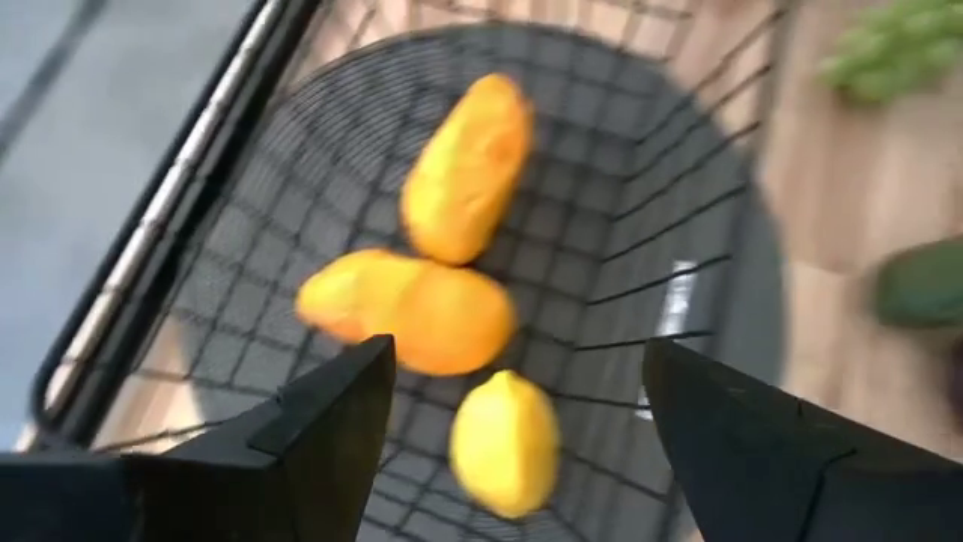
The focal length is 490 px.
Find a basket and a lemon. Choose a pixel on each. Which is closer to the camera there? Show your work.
Basket: pixel (629, 256), depth ≈ 30.0 cm
Lemon: pixel (503, 450), depth ≈ 23.2 cm
Depths: 23.2 < 30.0
Answer: lemon
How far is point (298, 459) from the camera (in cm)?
6.1
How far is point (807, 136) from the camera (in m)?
0.321
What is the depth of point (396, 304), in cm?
24.8
